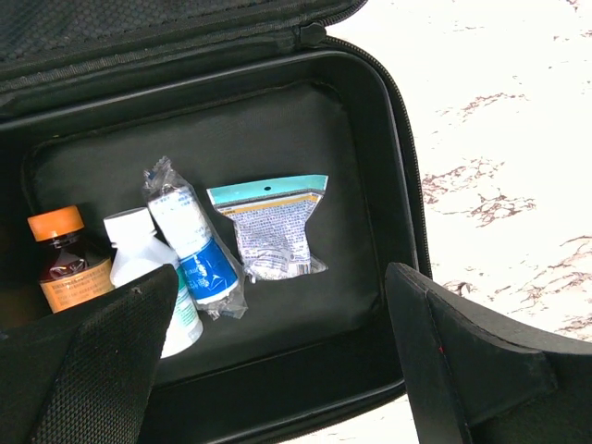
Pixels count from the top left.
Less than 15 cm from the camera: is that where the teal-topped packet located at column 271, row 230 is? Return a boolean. False
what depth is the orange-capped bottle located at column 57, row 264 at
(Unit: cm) Around 22.9 cm
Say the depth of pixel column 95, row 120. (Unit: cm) Around 21.5 cm
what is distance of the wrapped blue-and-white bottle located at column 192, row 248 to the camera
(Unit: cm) Around 24.4 cm
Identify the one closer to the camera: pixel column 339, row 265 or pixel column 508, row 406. Pixel column 508, row 406
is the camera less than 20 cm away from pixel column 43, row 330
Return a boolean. True
